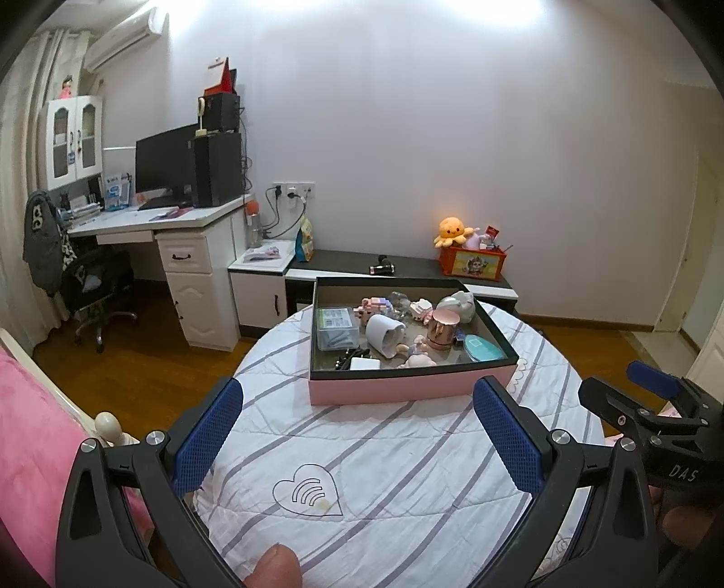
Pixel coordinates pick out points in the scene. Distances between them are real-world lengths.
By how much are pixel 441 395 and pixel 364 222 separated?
4.276 ft

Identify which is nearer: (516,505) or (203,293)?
(516,505)

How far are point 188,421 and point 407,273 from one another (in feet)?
4.484

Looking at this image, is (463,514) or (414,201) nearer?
(463,514)

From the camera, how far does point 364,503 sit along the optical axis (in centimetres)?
21.6

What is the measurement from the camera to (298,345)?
0.420 meters

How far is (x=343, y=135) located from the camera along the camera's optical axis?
129.0cm

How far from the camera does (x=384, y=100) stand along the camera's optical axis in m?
1.182

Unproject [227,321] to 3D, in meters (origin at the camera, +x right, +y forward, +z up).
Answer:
(-0.663, 1.344, -0.127)

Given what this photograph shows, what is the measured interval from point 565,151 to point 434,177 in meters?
0.912

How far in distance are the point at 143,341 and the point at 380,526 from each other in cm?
176.4

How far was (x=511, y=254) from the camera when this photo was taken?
60.22 inches

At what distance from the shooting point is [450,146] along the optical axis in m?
1.272

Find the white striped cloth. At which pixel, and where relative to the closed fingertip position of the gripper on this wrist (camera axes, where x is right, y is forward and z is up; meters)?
[407, 475], offset (0.055, 0.115, -0.151)

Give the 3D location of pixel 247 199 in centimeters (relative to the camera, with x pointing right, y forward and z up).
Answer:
(-59.5, 139.8, 54.1)

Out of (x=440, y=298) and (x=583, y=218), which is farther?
(x=583, y=218)

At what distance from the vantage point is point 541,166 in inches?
48.76

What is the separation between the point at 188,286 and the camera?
1.174m
